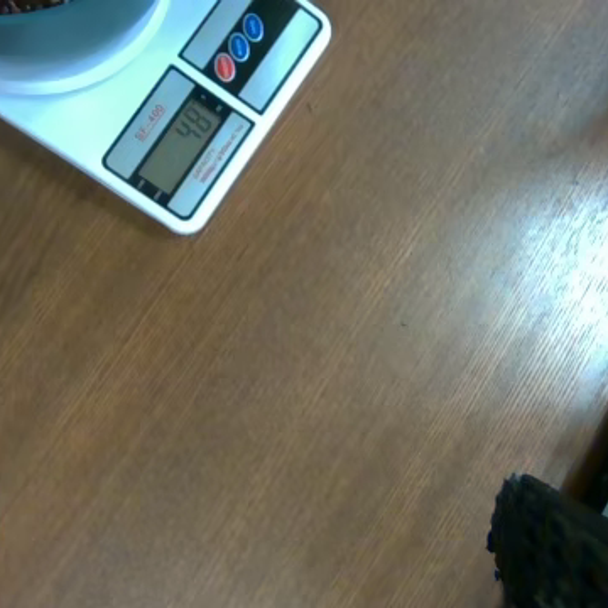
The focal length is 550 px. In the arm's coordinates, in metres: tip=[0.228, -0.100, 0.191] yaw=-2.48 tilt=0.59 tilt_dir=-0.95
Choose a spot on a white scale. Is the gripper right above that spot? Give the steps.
White scale: at (156, 110)
Spot straight below the gripper: (236, 418)
Gap right in the image ≈ -0.045 m
Gap up in the image ≈ 0.165 m
Image right, in the arm's axes = (cos(yaw), sin(yaw)) = (cos(-2.48), sin(-2.48)) = (-0.789, -0.614)
Image up, in the arm's axes = (-sin(yaw), cos(yaw)) = (0.614, -0.789)
Move = gap right × image right + gap up × image up = -0.045 × (-0.789, -0.614) + 0.165 × (0.614, -0.789) = (0.137, -0.103) m
New position = tip + move = (0.228, -0.100) + (0.137, -0.103) = (0.365, -0.203) m
Length of the move = √(0.137² + (-0.103)²) = 0.171 m
Lined up (within 0.02 m)? 0.171 ≥ 0.02, so no
